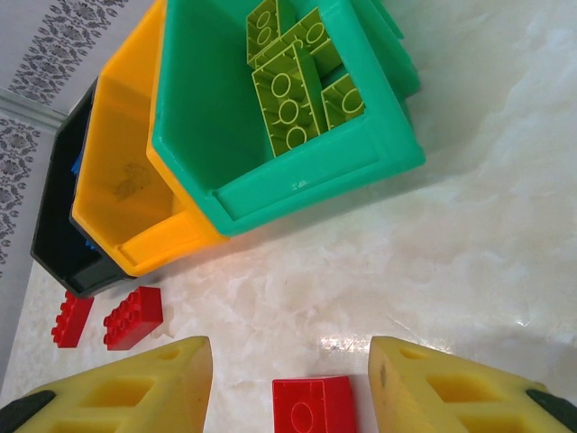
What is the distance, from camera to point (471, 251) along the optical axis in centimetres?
14.4

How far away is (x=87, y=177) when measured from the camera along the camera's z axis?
0.273 m

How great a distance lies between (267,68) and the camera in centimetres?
20.6

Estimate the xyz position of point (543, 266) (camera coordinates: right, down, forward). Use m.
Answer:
(0.092, 0.017, 0.126)

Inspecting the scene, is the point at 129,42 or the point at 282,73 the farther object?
the point at 129,42

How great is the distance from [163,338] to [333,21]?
261mm

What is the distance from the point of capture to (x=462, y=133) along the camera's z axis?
159 millimetres

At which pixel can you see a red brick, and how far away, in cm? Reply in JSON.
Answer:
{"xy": [313, 410], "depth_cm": 15.1}

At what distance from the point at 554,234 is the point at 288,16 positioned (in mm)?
211

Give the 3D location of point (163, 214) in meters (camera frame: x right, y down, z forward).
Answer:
(-0.110, -0.005, 0.311)

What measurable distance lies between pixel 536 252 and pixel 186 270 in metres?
0.238

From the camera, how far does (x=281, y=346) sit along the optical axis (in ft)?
0.658

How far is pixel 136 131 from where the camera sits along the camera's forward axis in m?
0.316

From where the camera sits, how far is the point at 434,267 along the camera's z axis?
15.3 centimetres

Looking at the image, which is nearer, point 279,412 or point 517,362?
point 517,362

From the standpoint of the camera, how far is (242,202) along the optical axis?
18.9 cm

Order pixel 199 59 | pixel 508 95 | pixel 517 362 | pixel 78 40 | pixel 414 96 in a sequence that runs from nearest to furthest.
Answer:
pixel 517 362 → pixel 508 95 → pixel 414 96 → pixel 199 59 → pixel 78 40

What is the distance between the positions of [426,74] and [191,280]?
21.5 centimetres
